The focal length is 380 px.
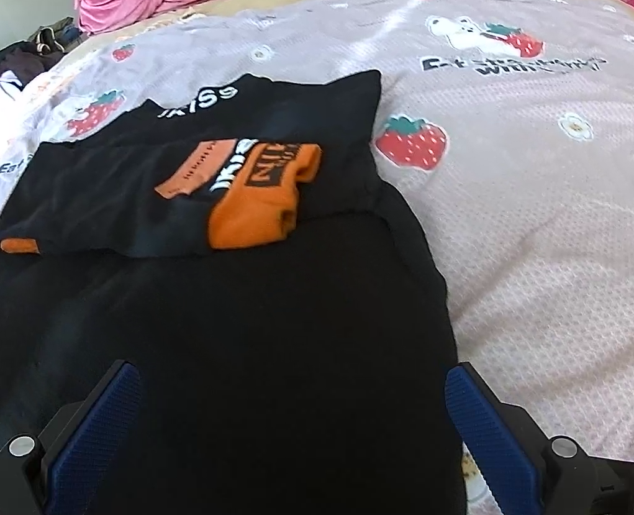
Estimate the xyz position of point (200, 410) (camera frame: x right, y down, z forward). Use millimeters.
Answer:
(-52, 70, 158)

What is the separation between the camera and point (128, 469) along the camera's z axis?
0.476 feet

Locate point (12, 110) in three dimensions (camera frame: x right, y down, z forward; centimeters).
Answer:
(-76.3, -37.9, 68.2)

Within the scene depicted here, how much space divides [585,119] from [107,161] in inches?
17.73

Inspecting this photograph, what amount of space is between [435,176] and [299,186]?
0.301 ft

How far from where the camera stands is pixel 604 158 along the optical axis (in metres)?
0.230

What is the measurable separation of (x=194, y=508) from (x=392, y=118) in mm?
304

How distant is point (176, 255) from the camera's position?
0.747 feet

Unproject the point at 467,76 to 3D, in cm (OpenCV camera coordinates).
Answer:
(15.2, -18.0, 33.0)

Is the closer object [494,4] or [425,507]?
[425,507]

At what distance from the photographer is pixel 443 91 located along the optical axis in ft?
1.038

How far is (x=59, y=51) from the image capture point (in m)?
1.603

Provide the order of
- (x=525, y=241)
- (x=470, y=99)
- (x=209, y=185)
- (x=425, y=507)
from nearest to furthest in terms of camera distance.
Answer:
1. (x=425, y=507)
2. (x=525, y=241)
3. (x=209, y=185)
4. (x=470, y=99)

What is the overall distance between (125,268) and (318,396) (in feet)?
0.516

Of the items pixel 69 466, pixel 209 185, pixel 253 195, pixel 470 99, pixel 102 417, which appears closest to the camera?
pixel 69 466

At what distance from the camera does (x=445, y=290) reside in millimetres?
171

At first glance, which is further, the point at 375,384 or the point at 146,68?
the point at 146,68

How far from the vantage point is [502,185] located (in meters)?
0.230

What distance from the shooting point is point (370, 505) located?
0.400ft

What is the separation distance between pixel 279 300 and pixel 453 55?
349 mm

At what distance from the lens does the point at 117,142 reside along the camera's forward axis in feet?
1.168

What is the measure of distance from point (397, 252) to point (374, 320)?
0.049m

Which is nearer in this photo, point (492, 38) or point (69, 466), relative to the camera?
point (69, 466)
